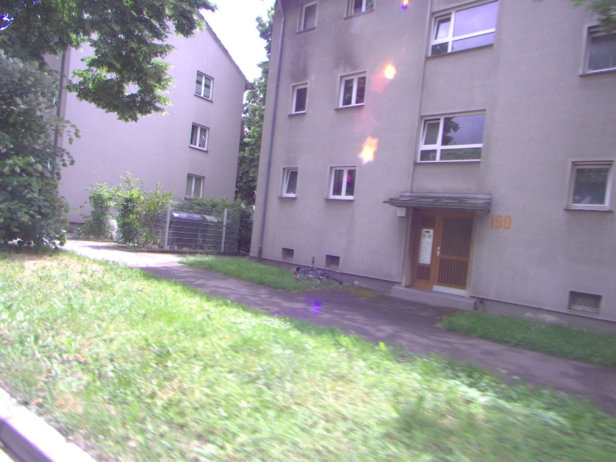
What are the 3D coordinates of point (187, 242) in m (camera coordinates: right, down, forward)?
(-4.44, 0.41, 14.30)

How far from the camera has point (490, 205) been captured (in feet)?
28.7

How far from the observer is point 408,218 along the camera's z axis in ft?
33.5

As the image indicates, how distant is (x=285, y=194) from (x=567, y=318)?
8.93 m

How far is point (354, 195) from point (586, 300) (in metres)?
6.26

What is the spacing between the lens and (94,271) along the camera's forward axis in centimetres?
718

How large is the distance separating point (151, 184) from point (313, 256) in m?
11.5

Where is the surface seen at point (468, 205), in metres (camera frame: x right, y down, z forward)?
(3.66, -0.56, 8.49)

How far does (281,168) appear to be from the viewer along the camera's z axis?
13.4 meters

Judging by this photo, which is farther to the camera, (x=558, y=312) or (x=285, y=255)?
(x=285, y=255)

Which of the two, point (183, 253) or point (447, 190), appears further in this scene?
point (183, 253)

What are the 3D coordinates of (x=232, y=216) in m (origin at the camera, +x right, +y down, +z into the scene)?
(-3.11, -0.57, 15.96)

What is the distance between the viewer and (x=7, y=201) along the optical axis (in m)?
8.40

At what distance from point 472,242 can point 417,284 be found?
1.84m

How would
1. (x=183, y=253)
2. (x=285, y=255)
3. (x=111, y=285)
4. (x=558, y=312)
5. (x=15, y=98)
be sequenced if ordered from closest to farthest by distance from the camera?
1. (x=111, y=285)
2. (x=558, y=312)
3. (x=15, y=98)
4. (x=285, y=255)
5. (x=183, y=253)

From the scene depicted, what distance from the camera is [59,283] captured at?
613 centimetres

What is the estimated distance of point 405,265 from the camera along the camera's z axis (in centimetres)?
1020

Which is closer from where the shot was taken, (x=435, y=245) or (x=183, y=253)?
(x=435, y=245)

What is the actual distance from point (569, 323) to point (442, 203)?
363 cm

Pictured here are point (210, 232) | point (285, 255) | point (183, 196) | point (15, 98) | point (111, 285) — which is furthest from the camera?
point (183, 196)

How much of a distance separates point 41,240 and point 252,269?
5059 millimetres

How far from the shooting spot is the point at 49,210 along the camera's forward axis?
9016 mm

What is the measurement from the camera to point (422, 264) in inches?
408
